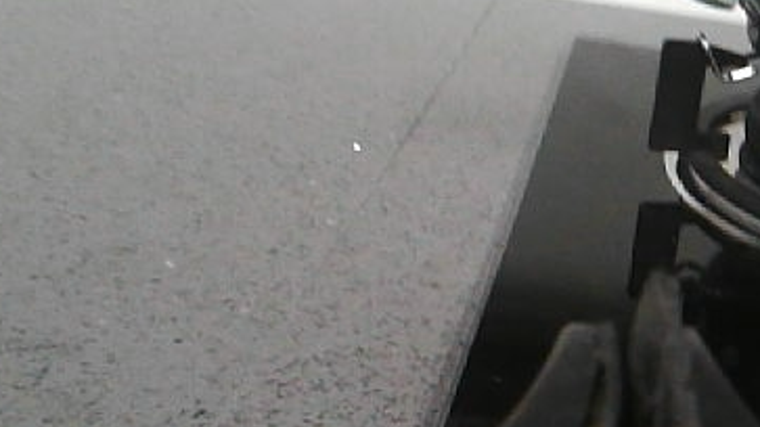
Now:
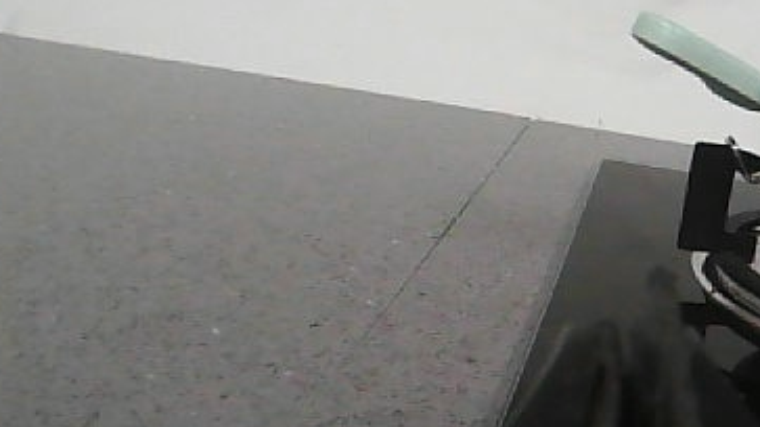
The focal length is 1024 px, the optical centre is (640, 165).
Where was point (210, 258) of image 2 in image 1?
[163, 176]
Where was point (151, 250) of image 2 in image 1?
[101, 169]
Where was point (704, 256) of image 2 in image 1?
[676, 156]
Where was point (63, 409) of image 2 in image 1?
[12, 364]
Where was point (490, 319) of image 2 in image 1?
[456, 234]
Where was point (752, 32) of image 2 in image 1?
out of view
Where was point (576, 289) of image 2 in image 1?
[545, 197]
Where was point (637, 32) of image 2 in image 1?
out of view
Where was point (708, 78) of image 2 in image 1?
out of view
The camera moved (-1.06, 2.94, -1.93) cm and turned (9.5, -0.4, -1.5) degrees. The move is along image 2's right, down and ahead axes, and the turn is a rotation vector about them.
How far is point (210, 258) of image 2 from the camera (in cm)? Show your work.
In image 1: (163, 176)
Lens distortion: small
With the camera's turn undone = (163, 176) rotated by (-9.5, 0.4, 1.5) degrees = (162, 335)
Parallax in y = 335 - 258 = 77 px
Pixels from centre = 335 - 165 = 170 px
Depth = (focal length * move down - pixels from centre * move ahead) / parallax = (1024 * 2.94 - 170 * (-1.93)) / 77 = (3010.56 - (-328.1)) / 77 = 3338.66 / 77 = 43.4 cm
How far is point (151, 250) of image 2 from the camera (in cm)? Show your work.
In image 1: (101, 169)
Lens distortion: small
With the camera's turn undone = (101, 169) rotated by (-9.5, 0.4, 1.5) degrees = (101, 326)
Parallax in y = 326 - 250 = 76 px
Pixels from centre = 326 - 165 = 161 px
Depth = (focal length * move down - pixels from centre * move ahead) / parallax = (1024 * 2.94 - 161 * (-1.93)) / 76 = (3010.56 - (-310.73)) / 76 = 3321.29 / 76 = 43.7 cm
